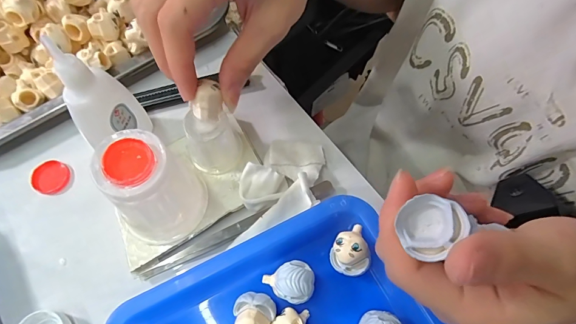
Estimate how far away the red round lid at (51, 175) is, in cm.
24.9
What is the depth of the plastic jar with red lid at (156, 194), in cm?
20.8
